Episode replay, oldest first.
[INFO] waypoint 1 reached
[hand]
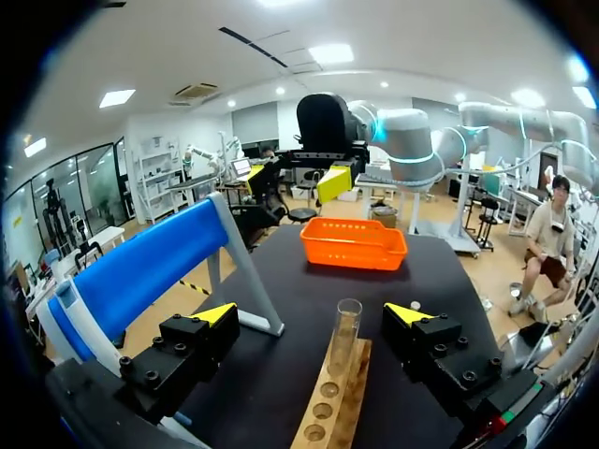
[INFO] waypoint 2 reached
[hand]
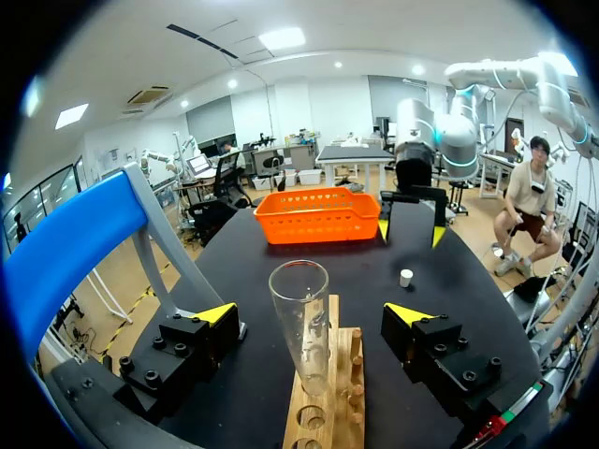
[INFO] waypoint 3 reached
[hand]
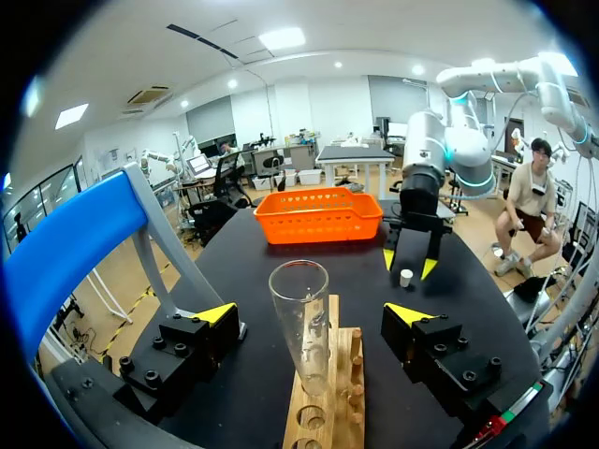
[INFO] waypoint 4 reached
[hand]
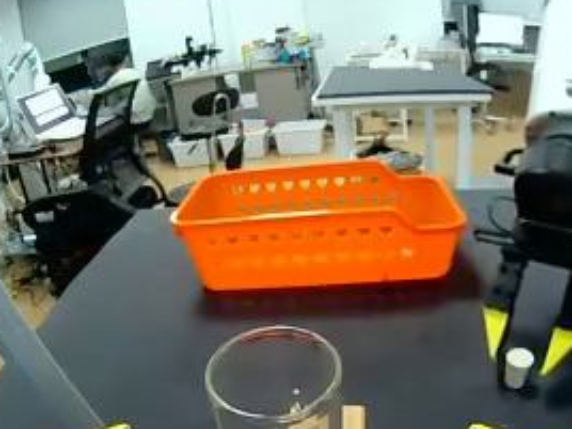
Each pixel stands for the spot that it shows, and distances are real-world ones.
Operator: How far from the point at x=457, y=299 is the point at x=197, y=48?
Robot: approx. 15.1 ft
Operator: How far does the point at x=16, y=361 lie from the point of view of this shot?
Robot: approx. 0.6 ft
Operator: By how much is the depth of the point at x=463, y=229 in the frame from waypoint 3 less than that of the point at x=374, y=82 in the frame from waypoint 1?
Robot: 4.4 ft
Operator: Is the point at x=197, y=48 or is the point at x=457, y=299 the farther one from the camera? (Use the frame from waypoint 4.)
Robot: the point at x=197, y=48
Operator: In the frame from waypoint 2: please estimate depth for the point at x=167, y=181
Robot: approx. 8.5 ft
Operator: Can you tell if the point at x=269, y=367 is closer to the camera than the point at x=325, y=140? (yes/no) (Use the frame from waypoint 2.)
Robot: yes
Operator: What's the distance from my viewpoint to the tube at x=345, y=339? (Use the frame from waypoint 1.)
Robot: approx. 0.5 ft
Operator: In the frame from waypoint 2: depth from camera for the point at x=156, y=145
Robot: approx. 11.9 ft
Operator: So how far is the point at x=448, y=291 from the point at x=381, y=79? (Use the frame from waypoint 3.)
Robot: approx. 18.5 ft
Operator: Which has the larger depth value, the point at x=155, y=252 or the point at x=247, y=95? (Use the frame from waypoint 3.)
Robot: the point at x=247, y=95
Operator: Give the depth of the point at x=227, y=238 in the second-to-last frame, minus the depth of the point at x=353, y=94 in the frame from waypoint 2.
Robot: -11.4 ft
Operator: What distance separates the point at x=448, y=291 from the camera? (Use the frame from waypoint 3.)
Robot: approx. 0.9 ft
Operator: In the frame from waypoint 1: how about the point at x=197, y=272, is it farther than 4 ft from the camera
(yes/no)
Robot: yes
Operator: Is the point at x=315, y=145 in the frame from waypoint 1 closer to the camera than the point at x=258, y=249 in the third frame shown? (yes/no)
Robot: yes
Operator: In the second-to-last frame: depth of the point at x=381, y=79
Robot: approx. 12.3 ft
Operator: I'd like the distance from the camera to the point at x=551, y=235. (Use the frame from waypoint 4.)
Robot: approx. 1.0 ft
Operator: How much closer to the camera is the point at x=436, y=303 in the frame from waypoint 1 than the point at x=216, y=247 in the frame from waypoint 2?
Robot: 0.4 ft
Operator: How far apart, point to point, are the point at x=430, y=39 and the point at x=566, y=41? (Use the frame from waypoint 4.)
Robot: approx. 16.4 ft
